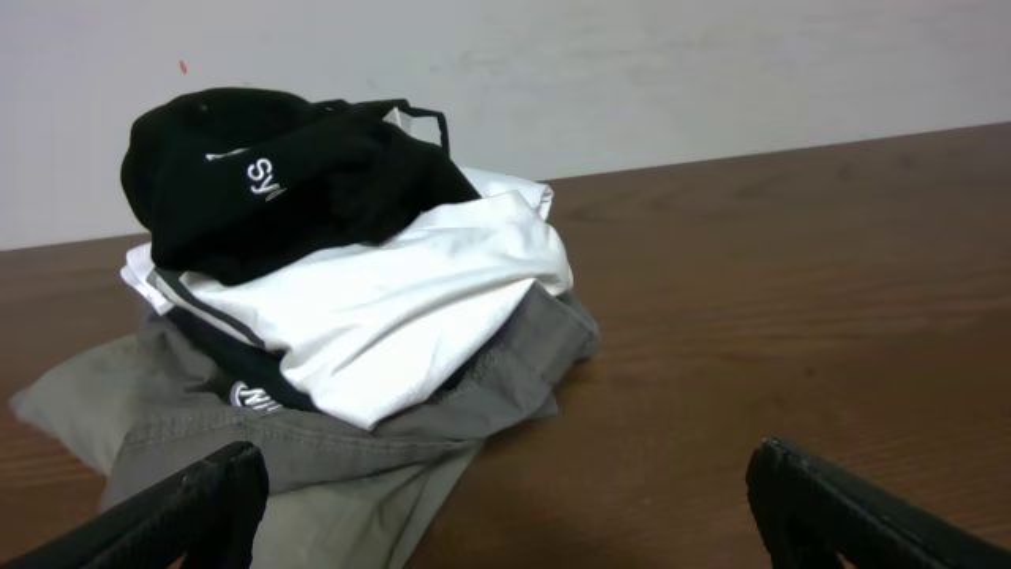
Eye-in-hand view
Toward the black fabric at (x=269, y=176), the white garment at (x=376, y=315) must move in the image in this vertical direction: up.
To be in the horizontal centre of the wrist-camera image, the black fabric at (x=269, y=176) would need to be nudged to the right.
